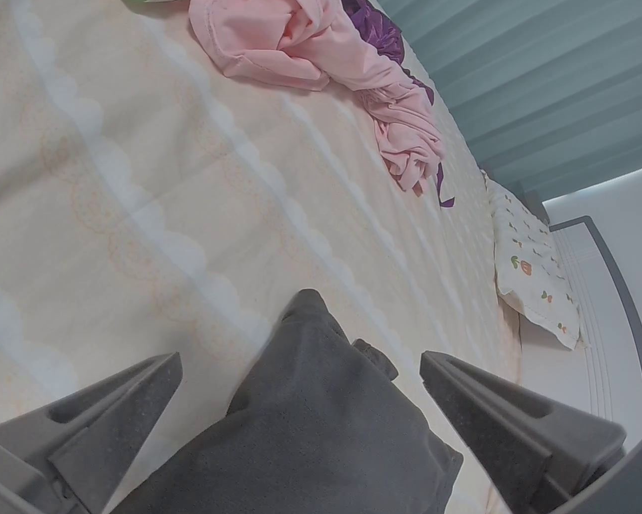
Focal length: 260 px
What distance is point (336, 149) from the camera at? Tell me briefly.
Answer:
I'd say 23.0 cm.
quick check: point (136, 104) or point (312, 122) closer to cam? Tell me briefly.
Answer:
Point (136, 104), I think.
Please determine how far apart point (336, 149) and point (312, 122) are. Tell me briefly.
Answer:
It comes to 3.4 cm.
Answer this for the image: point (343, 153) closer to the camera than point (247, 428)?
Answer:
No.
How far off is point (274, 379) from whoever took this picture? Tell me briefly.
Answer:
Roughly 11.3 cm.
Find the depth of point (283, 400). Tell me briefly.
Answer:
10.9 cm.
